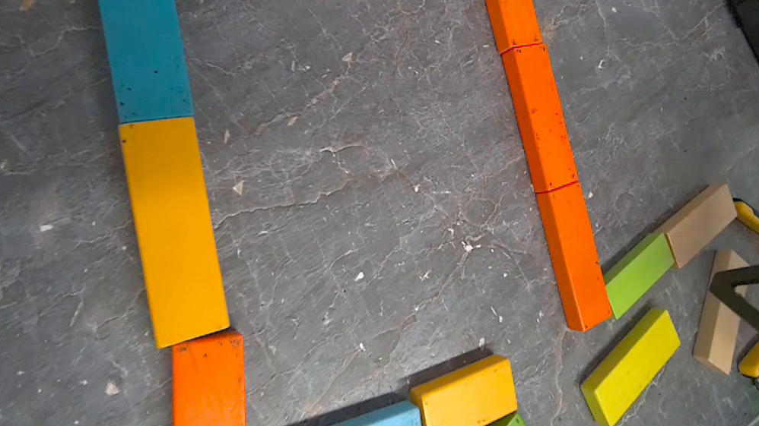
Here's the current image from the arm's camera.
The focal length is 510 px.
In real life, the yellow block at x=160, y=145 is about 0.089 m long.
